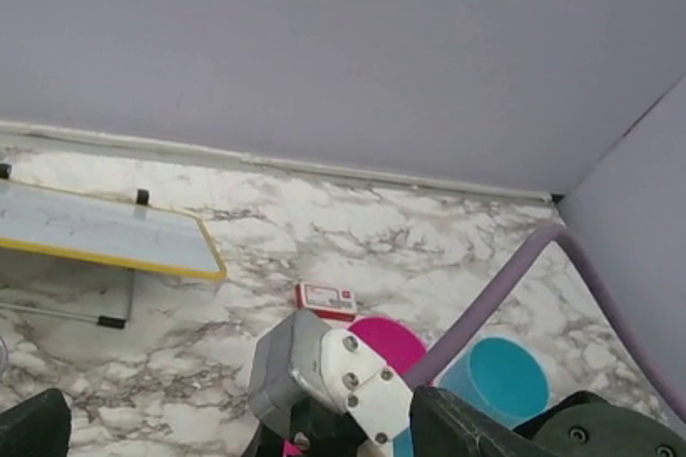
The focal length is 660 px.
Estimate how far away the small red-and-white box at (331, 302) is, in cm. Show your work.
True size ≈ 7.0 cm
Opposite edges: (297, 297), (355, 306)
Size in the image = √((355 − 297)² + (306 − 297)²) = 59 px
Distance from the camera = focal length × true size / size in the image = 660 × 7.0 / 59 = 78.3 cm
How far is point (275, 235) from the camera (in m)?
0.802
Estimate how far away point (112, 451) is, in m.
0.586
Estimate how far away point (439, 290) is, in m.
0.851
